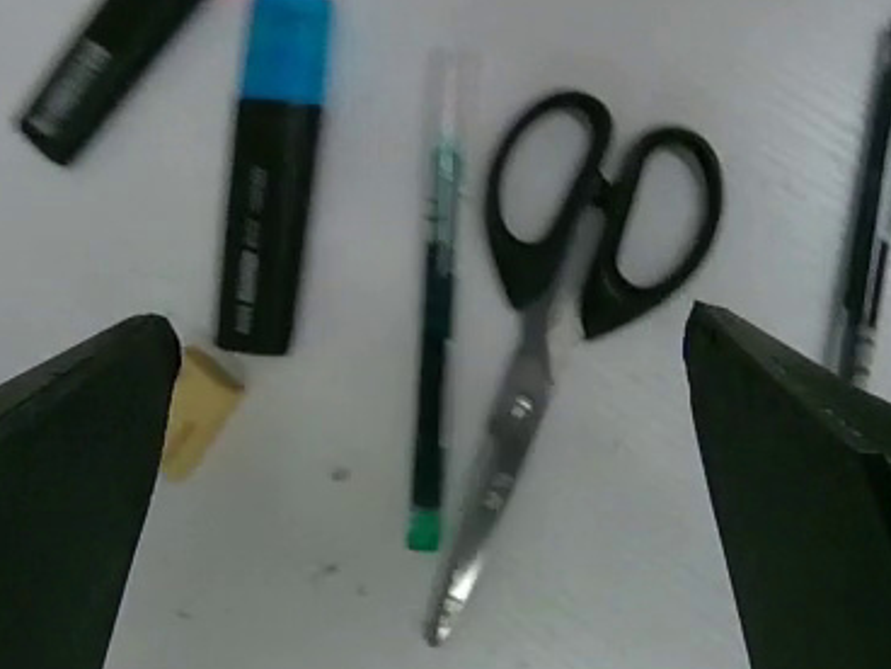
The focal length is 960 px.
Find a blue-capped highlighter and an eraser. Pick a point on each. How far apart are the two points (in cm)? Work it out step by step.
Blue-capped highlighter: at (272, 183), depth ~ 27.1 cm
Eraser: at (207, 408), depth ~ 27.2 cm
Offset across the image ~ 6.7 cm
Depth offset = 27.2 - 27.1 = 0.1 cm
Distance = sqrt(offset across the image**2 + depth offset**2) = sqrt(6.7**2 + 0.1**2) = 6.7 cm
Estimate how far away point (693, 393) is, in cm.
14.7
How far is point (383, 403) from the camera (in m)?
0.273
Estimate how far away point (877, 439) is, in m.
0.091
